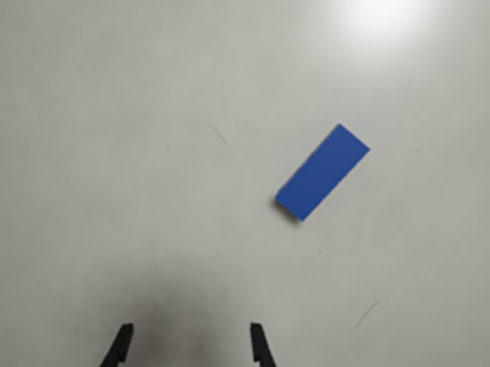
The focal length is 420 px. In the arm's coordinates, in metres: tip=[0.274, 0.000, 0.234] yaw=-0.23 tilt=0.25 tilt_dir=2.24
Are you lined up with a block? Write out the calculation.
Block: at (321, 171)
Spot straight below the gripper: (248, 220)
Offset right in the image ≈ 0.054 m
Offset up in the image ≈ 0.042 m
Image right, in the arm's axes = (cos(yaw), sin(yaw)) = (cos(-0.23), sin(-0.23)) = (0.974, -0.228)
Image up, in the arm's axes = (-sin(yaw), cos(yaw)) = (0.228, 0.974)
Move = offset right × image right + offset up × image up = 0.054 × (0.974, -0.228) + 0.042 × (0.228, 0.974) = (0.062, 0.029) m
Goal = tip + move = (0.274, 0.000) + (0.062, 0.029) = (0.336, 0.029) m
Distance to move = √(0.062² + 0.029²) = 0.068 m
Lined up (within 0.02 m)? 0.068 ≥ 0.02, so no
